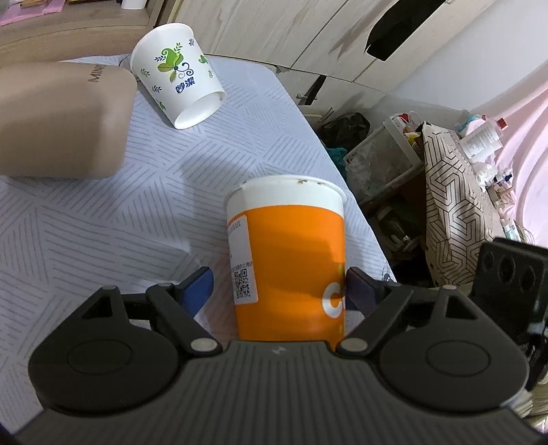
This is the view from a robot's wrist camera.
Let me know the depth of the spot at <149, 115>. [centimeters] 19.2 cm
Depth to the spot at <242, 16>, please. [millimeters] 426 mm
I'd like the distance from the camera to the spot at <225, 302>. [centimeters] 16.6 cm
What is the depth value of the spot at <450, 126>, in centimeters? 95.2 cm
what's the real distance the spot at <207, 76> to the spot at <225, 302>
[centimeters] 17.1 cm
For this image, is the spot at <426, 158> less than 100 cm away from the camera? Yes
